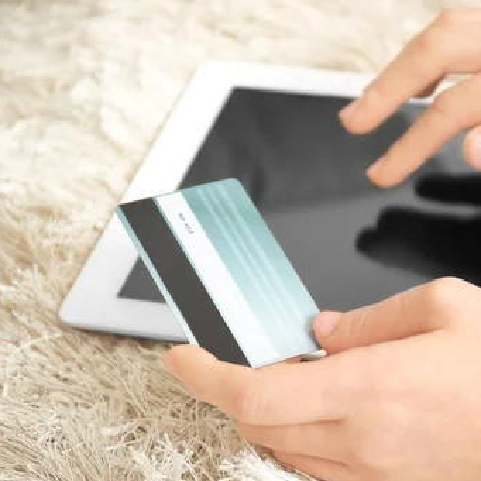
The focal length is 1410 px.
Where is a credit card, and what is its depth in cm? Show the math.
Pixel: (223, 272)
Opposite edges: (155, 196), (296, 356)
Size in the image = √((296 − 155)² + (356 − 196)²) = 213 px
True size ≈ 7.6 cm
Distance = focal length × true size / size in the image = 1410 × 7.6 / 213 = 50.3 cm
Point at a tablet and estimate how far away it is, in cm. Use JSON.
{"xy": [398, 227], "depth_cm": 55.7}
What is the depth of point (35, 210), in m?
0.586
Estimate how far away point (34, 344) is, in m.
0.537
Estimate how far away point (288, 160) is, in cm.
58.5
